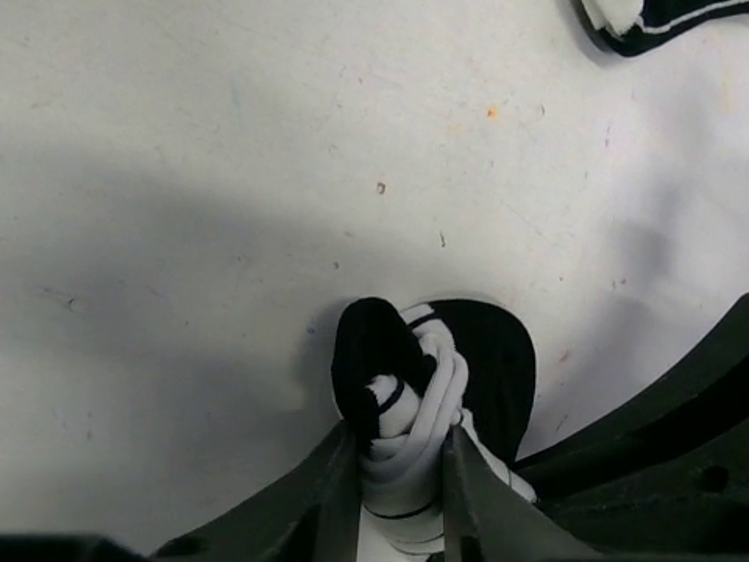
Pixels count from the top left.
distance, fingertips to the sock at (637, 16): 134mm
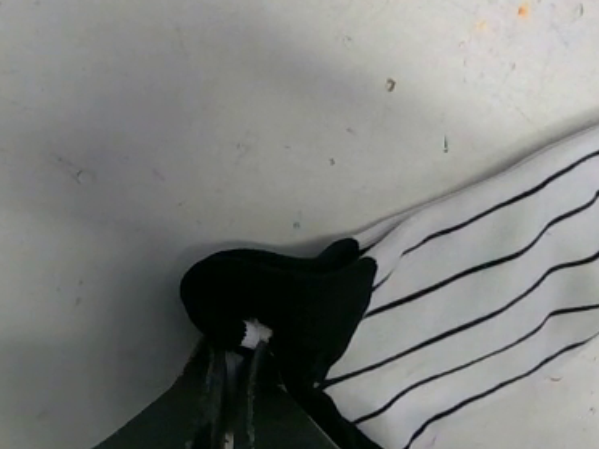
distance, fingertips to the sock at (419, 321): 62mm
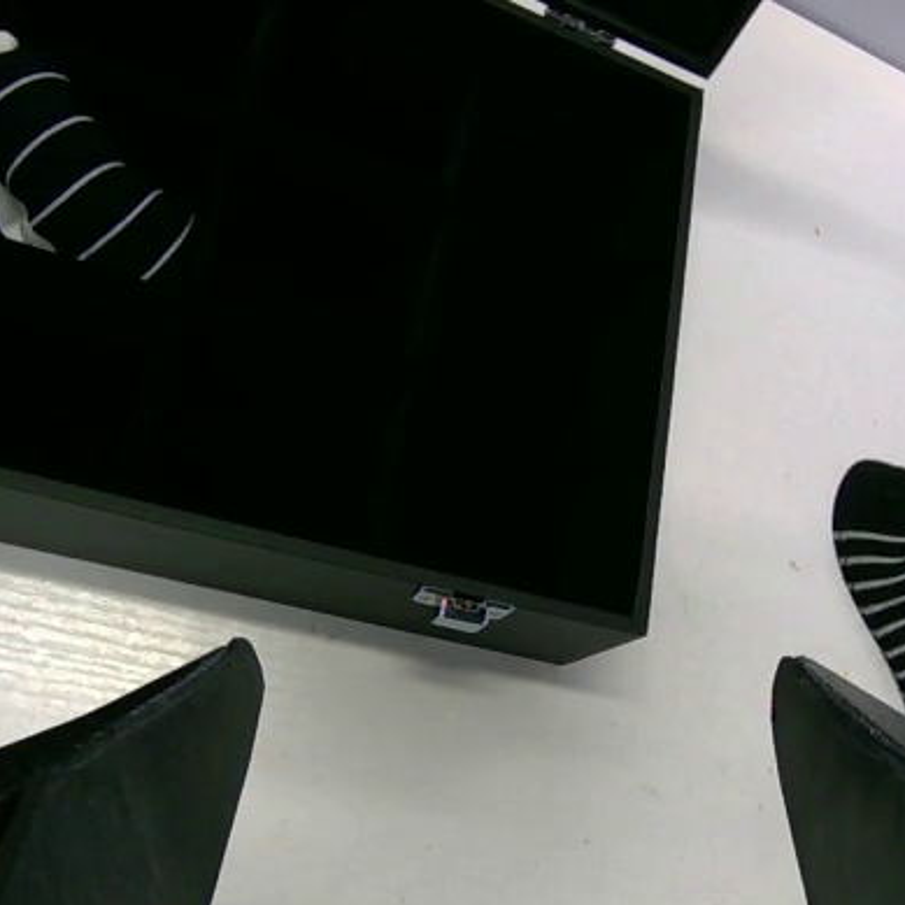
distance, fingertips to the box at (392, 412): 228mm
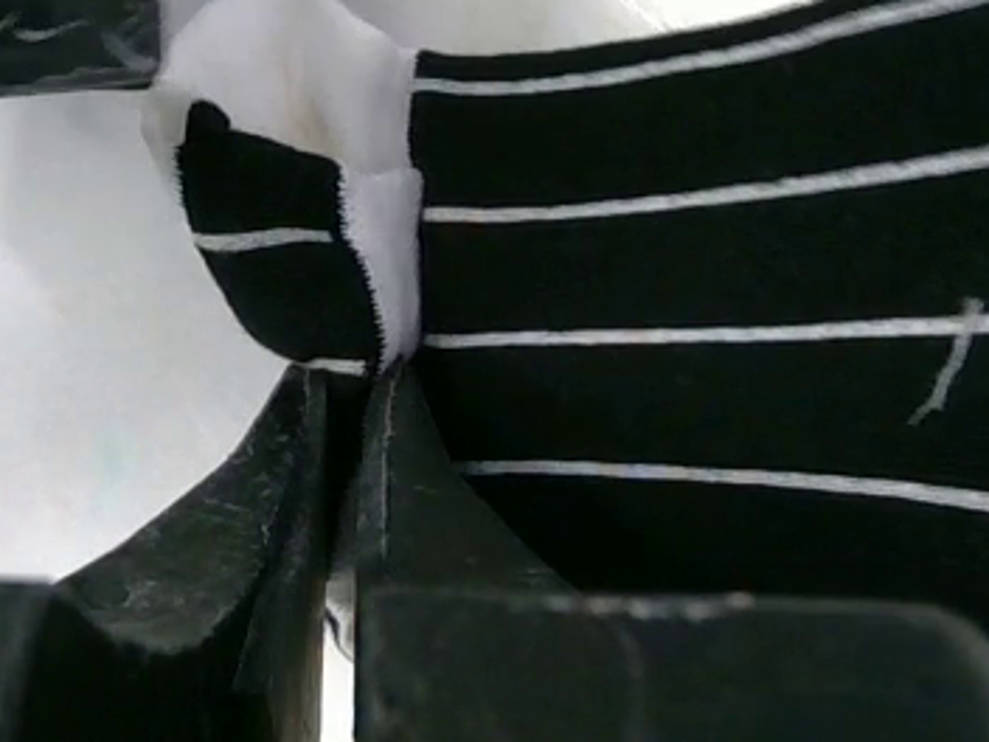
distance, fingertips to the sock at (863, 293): 65mm
